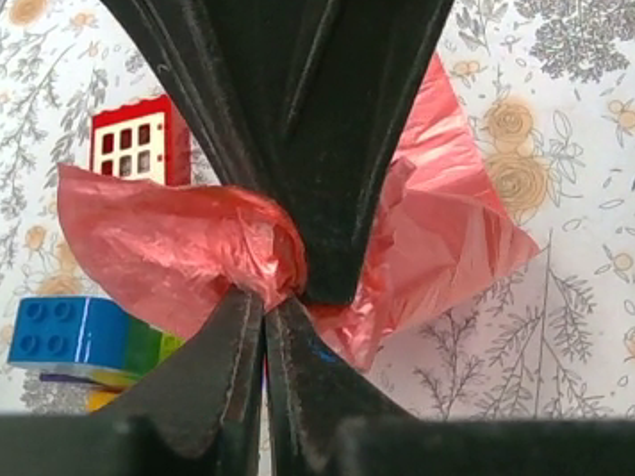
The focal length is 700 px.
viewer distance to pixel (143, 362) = 36 cm
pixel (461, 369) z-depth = 40 cm
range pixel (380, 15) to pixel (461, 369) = 29 cm
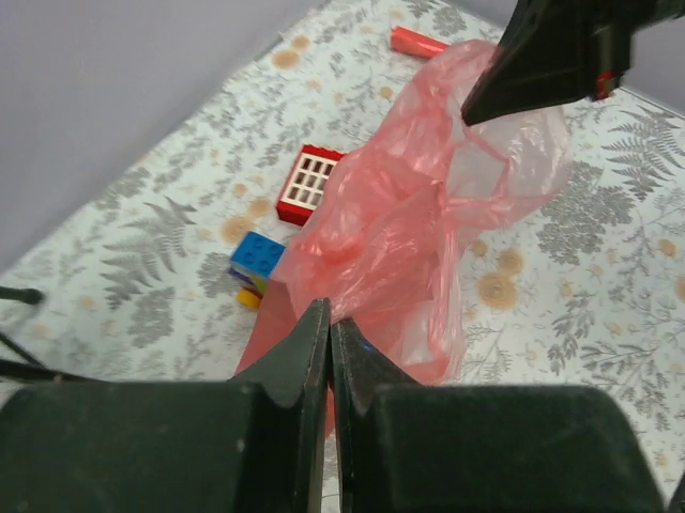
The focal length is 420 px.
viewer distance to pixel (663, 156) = 54 cm
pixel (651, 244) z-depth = 49 cm
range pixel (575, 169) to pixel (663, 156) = 12 cm
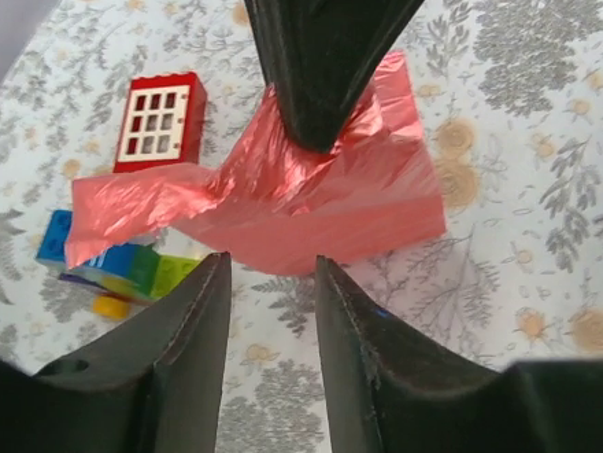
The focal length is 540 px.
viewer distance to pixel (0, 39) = 56 cm
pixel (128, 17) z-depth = 55 cm
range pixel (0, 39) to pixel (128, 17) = 14 cm
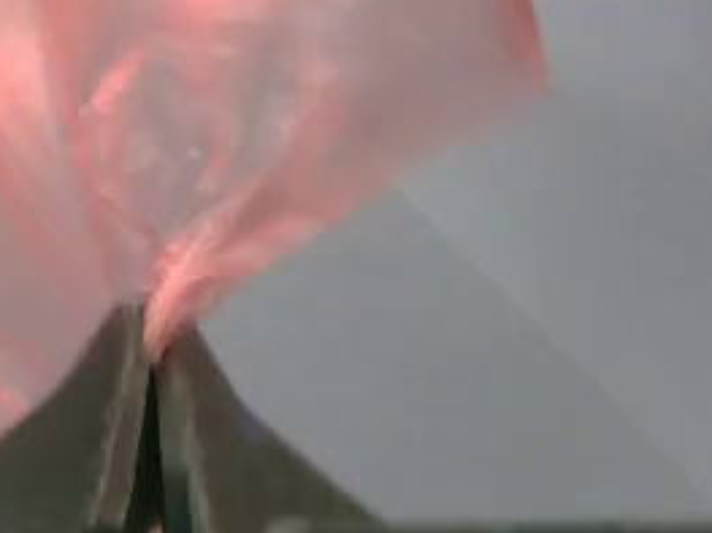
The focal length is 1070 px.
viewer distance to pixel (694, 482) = 86 cm
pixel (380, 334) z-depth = 79 cm
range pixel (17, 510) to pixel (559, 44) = 68 cm
